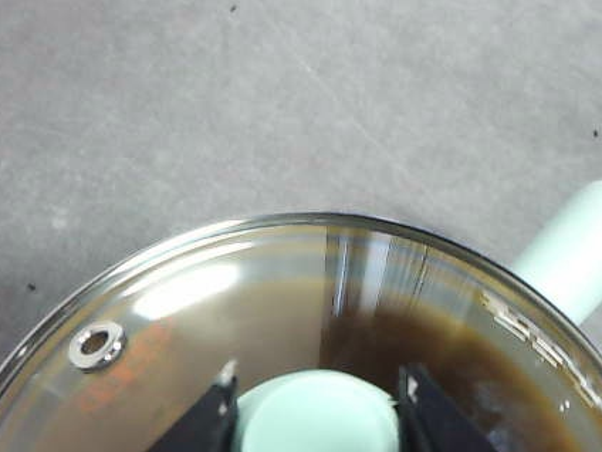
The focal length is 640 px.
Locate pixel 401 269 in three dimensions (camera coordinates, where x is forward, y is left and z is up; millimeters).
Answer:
(172, -27, -12)

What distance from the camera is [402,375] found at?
0.116 metres

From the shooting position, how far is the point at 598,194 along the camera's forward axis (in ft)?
0.726

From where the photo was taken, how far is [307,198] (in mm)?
355

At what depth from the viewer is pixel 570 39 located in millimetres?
422

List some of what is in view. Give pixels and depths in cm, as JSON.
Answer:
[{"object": "lid", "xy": [196, 323], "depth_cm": 16.4}]

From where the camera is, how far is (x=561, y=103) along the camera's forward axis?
394mm

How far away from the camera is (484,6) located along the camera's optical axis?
43.7 centimetres

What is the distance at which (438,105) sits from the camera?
0.391 metres

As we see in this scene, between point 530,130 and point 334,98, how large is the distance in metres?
0.118

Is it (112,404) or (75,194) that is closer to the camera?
(112,404)

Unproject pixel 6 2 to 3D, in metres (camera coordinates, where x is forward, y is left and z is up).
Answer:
(0.429, 0.191, 0.145)

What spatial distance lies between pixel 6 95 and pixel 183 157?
0.115 metres

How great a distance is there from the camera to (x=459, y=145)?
376 millimetres

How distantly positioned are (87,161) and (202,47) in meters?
0.106

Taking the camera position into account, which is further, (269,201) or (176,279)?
(269,201)

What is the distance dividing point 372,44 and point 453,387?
0.991ft

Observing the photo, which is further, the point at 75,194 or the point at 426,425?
the point at 75,194
